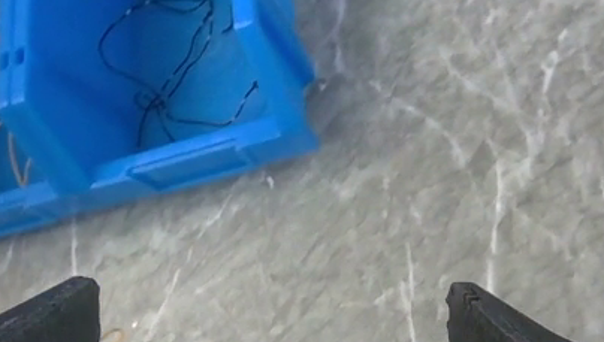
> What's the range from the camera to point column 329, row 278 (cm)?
About 38.5cm.
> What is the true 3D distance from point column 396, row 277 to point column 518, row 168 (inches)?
It's about 3.6in.
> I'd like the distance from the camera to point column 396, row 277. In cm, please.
37.2cm.
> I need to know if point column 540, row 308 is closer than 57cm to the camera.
yes
